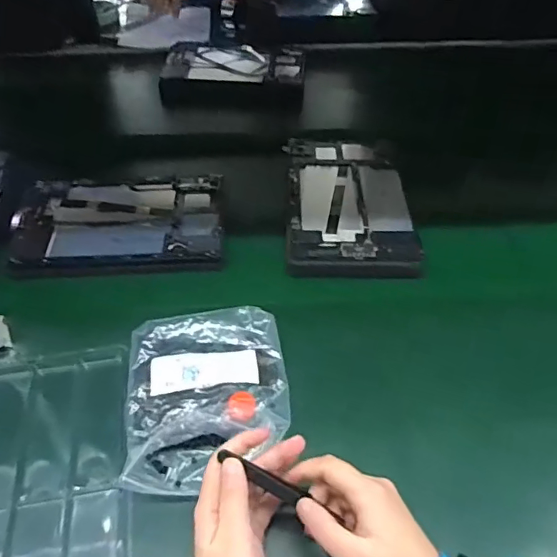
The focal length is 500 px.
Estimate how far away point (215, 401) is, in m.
0.434
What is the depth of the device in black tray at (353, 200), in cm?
62.7
